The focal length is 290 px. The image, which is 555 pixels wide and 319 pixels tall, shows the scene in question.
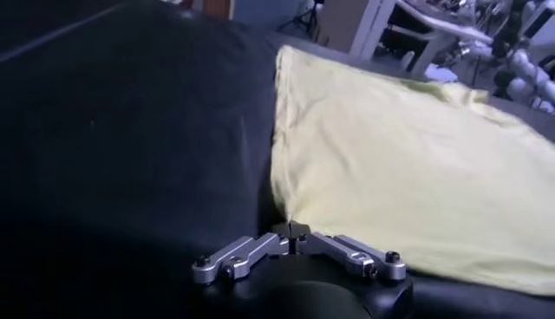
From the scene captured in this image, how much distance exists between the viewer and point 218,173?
32.3 cm

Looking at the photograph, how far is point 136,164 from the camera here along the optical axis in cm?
30.4
